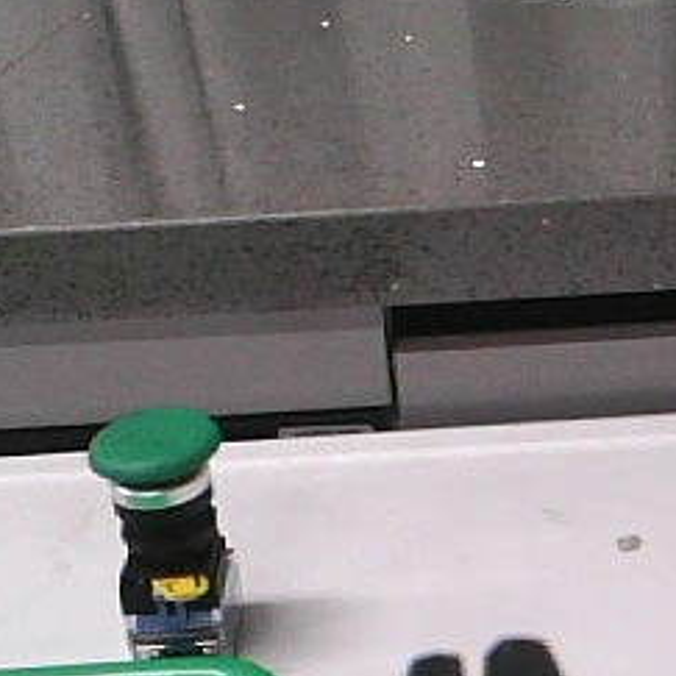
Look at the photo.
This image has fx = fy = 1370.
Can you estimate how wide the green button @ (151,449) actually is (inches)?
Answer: That'd be about 1.5 in.
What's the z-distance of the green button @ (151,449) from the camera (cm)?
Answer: Estimated at 39.7 cm.
